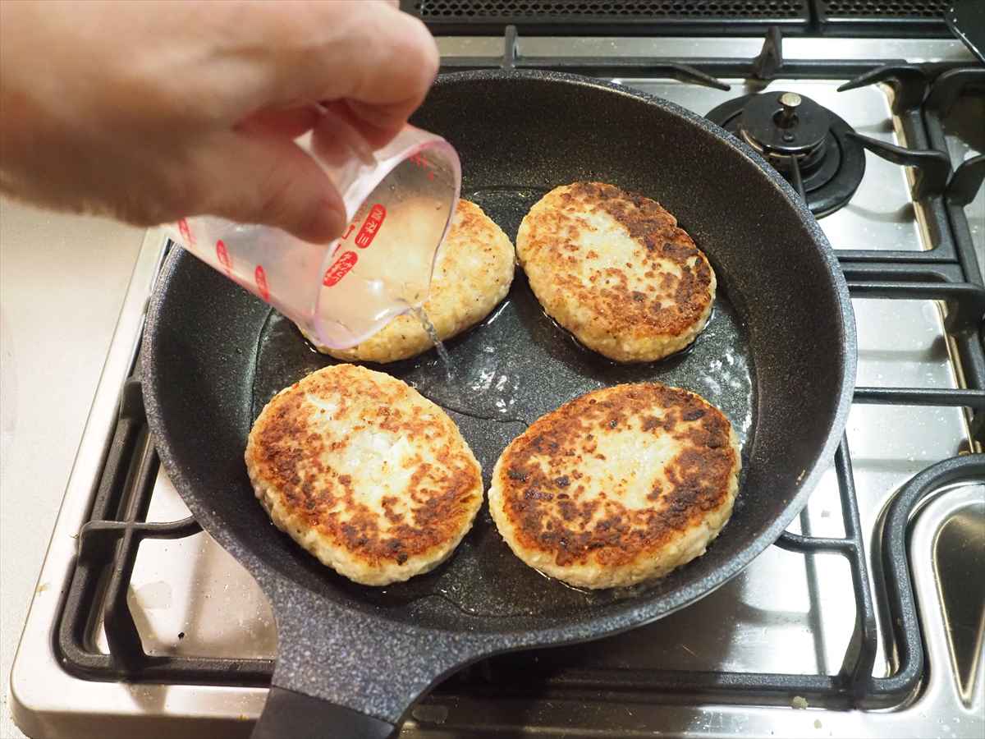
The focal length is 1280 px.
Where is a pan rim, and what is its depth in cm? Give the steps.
Position in the image: (614, 612)
Opposite edges: (210, 533), (855, 331)
Size in pixels = √((855 - 210)² + (533 - 331)²) = 676 px
True size ≈ 21.9 cm
Depth = focal length × true size / size in pixels = 1280 × 21.9 / 676 = 41.5 cm
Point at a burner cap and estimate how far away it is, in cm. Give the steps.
Position in the image: (799, 144)
Opposite edges: (728, 100), (858, 185)
Size in pixels = √((858 - 728)² + (185 - 100)²) = 155 px
True size ≈ 6.7 cm
Depth = focal length × true size / size in pixels = 1280 × 6.7 / 155 = 55.3 cm
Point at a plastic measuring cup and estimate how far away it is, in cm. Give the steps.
Position in the image: (366, 247)
Opposite edges: (248, 289), (461, 179)
Size in pixels = √((461 - 248)² + (289 - 179)²) = 240 px
True size ≈ 8.8 cm
Depth = focal length × true size / size in pixels = 1280 × 8.8 / 240 = 46.9 cm
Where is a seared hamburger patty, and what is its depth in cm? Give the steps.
Position in the image: (616, 486)
Opposite edges: (497, 523), (737, 447)
Size in pixels = √((737 - 497)² + (523 - 447)²) = 252 px
True size ≈ 9.1 cm
Depth = focal length × true size / size in pixels = 1280 × 9.1 / 252 = 46.2 cm
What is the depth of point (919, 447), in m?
0.491
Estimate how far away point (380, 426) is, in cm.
48.1
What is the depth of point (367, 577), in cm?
44.8
